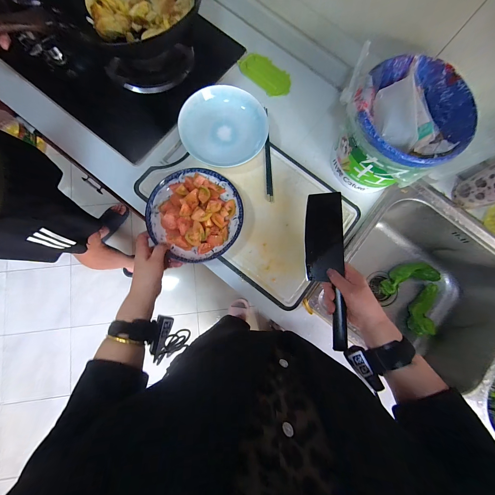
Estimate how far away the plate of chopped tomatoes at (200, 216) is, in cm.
48.3
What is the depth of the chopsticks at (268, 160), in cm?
55.0
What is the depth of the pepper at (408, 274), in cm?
73.8
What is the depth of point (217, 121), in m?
0.516
